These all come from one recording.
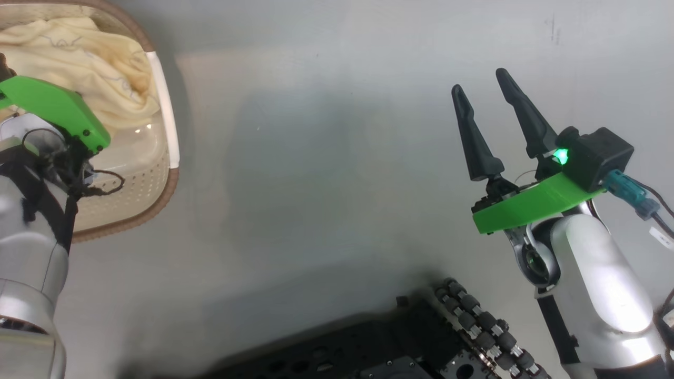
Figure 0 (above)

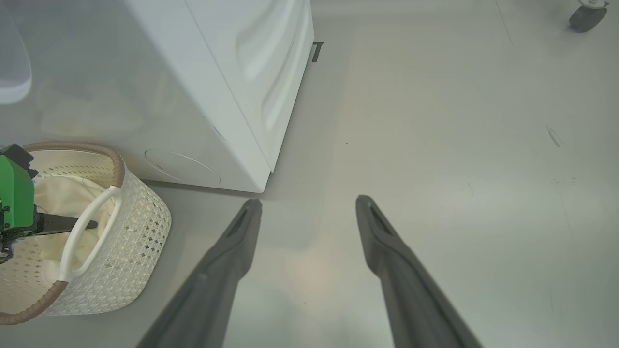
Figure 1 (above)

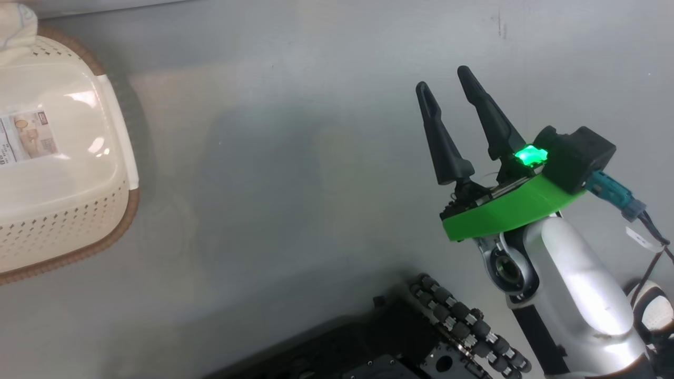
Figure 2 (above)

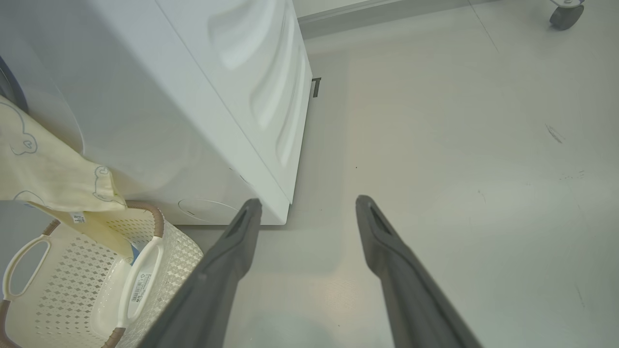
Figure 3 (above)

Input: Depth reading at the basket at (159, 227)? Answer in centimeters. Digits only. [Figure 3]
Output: 32.9
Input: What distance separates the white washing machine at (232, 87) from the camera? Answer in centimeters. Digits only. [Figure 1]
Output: 26.2
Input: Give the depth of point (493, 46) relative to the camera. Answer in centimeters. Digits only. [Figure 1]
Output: 50.5
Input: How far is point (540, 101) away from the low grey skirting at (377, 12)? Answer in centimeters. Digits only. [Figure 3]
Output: 50.6
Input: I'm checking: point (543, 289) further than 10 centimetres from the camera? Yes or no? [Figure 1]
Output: Yes.
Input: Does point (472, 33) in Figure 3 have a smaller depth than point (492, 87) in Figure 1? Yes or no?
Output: No.
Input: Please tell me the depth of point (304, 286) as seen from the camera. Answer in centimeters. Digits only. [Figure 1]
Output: 32.7
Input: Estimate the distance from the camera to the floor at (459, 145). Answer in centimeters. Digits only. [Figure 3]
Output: 43.7
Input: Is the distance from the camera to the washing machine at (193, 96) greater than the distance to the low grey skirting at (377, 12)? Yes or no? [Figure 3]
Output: No.
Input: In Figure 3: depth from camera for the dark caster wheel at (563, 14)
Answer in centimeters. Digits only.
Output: 48.7
